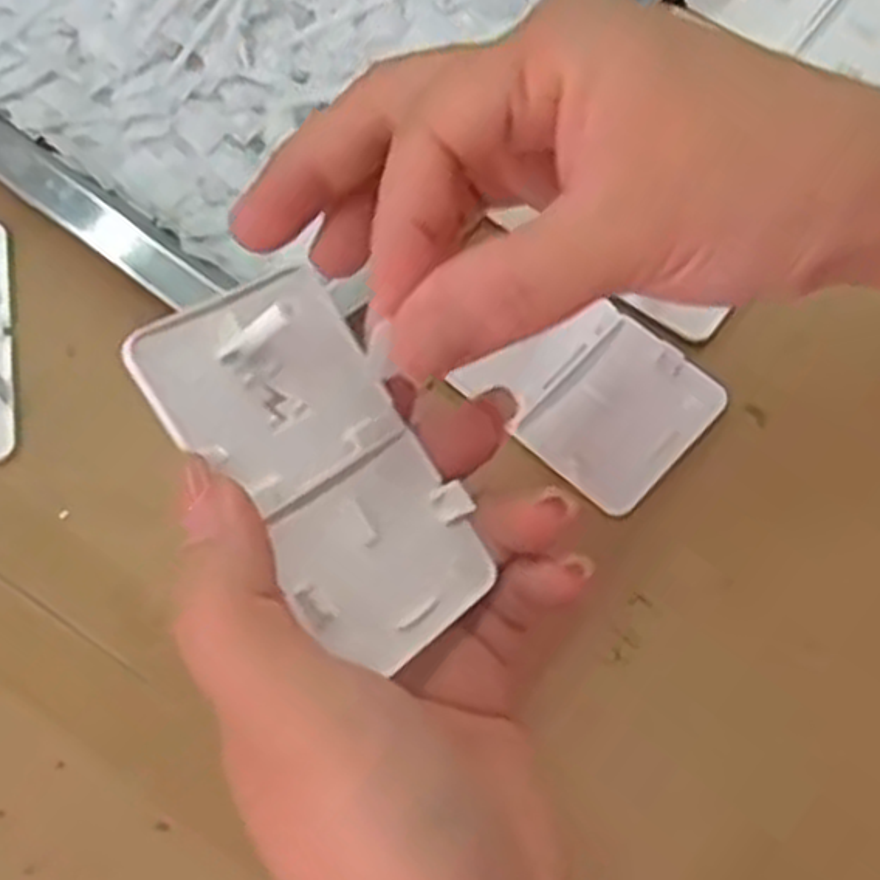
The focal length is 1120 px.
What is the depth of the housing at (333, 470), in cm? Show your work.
Edge pixels: (203, 303), (432, 644)
Actual size ≈ 8.8 cm
Size in pixels = √((432 - 203)² + (644 - 303)²) = 411 px
Depth = focal length · actual size / size in pixels = 1120 · 8.8 / 411 = 24.0 cm
